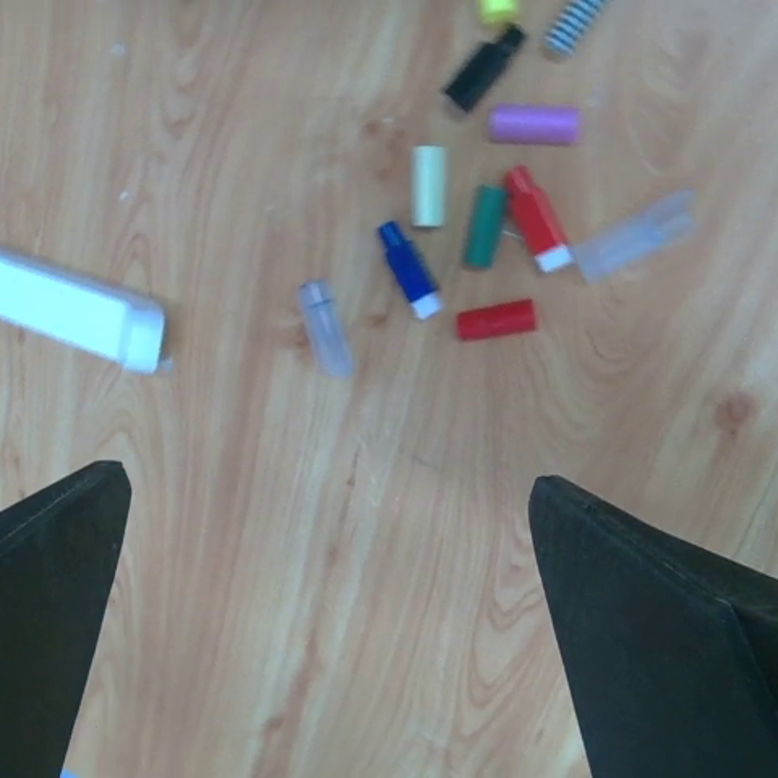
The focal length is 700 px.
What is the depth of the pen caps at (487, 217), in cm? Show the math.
Actual size ≈ 3.1 cm
Endpoints: (477, 267), (494, 185)
Apparent size = √((494 − 477)² + (267 − 185)²) = 84 px
Distance = focal length × actual size ÷ apparent size = 700 × 3.1 ÷ 84 = 25.8 cm
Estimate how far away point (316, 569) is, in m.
0.341
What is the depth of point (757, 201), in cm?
24.1
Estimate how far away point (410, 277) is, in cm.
27.9
